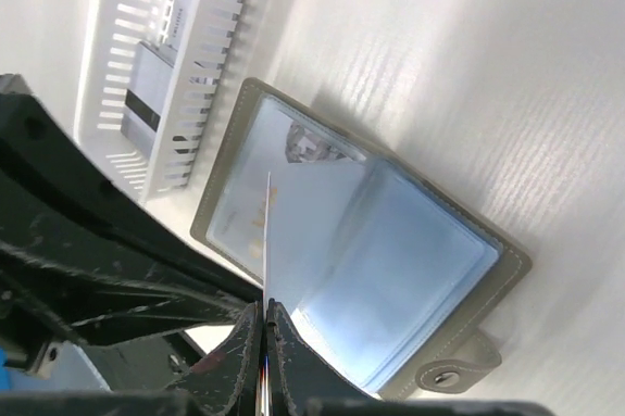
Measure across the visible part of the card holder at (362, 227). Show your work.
Physical size ≈ 17.1 cm
Opposite edges: (218, 156), (500, 360)
Apparent size = √((500 - 218)² + (360 - 156)²) = 348 px
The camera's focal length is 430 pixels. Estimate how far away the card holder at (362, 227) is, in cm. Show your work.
Distance = focal length × physical size / apparent size = 430 × 17.1 / 348 = 21.1 cm
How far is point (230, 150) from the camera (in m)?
0.228
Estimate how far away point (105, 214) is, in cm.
15.2
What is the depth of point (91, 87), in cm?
30.4
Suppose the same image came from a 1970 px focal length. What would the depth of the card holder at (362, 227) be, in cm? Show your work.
Distance = focal length × physical size / apparent size = 1970 × 17.1 / 348 = 96.8 cm
